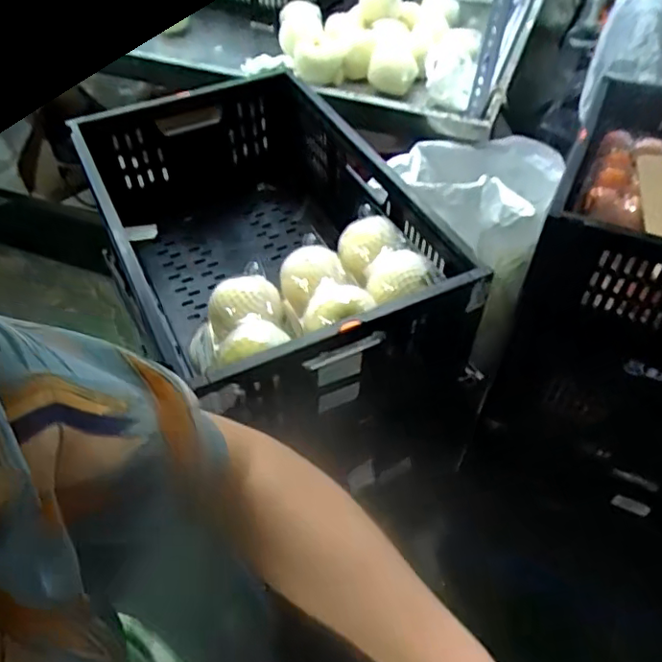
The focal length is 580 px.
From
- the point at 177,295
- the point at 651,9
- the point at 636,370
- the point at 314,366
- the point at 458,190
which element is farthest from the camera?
the point at 651,9

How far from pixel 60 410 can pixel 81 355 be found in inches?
2.34

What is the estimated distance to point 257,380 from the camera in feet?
2.083

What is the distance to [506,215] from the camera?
1149mm

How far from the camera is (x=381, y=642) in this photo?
0.317 m

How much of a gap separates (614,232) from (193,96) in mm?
649

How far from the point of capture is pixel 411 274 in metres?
0.754

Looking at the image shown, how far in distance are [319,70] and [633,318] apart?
77.2 cm

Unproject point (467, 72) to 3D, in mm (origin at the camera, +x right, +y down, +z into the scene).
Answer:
(304, -576, 1288)

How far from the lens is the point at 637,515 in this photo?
39.78 inches

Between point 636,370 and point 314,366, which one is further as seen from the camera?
point 636,370

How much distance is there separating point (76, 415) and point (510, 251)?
111.5 cm

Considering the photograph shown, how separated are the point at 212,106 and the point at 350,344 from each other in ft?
1.637

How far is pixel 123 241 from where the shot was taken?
89.3 centimetres

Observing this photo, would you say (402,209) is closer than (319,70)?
Yes

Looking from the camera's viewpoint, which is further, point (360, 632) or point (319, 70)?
point (319, 70)

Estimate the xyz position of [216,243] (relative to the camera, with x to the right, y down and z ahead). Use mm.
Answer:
(-205, -157, 1033)

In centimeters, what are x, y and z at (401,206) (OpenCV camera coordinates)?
(10.0, -17.7, 82.4)

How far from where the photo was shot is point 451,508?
1.120m

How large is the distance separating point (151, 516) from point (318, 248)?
1.805ft

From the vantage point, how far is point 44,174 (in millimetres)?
1476

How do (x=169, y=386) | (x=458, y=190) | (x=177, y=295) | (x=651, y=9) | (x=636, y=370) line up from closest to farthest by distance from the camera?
(x=169, y=386) → (x=636, y=370) → (x=177, y=295) → (x=458, y=190) → (x=651, y=9)

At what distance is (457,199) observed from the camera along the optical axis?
3.438 ft
